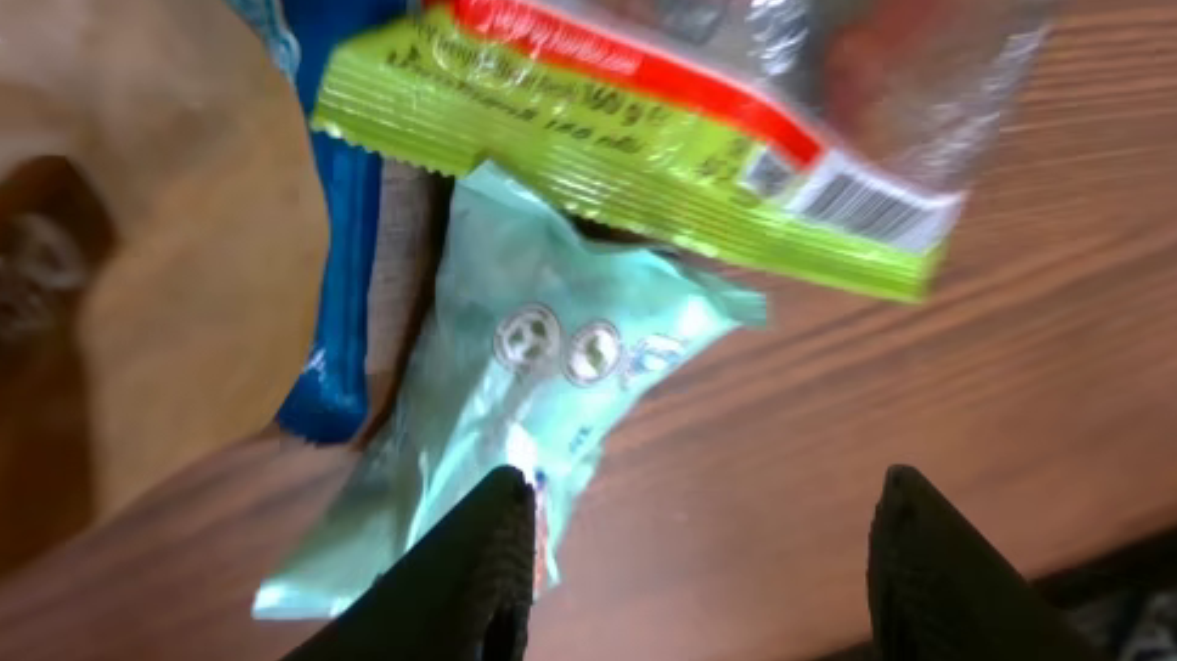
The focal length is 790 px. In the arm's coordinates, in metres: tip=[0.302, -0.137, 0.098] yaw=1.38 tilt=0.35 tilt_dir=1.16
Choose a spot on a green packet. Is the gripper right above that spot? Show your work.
Green packet: pixel (572, 317)
Spot straight below the gripper: (563, 222)
Error right in the picture ≈ -0.001 m
Error up in the picture ≈ -0.018 m
Picture right, in the arm's axes = (cos(yaw), sin(yaw)) = (cos(1.38), sin(1.38)) = (0.190, 0.982)
Picture up, in the arm's axes = (-sin(yaw), cos(yaw)) = (-0.982, 0.190)
Move = error right × picture right + error up × picture up = -0.001 × (0.190, 0.982) + (-0.018) × (-0.982, 0.190) = (0.017, -0.004) m
New position = tip + move = (0.302, -0.137) + (0.017, -0.004) = (0.319, -0.141) m
Length of the move = √(0.017² + (-0.004)²) = 0.017 m
Lined up (within 0.02 m)? 0.017 < 0.02, so yes
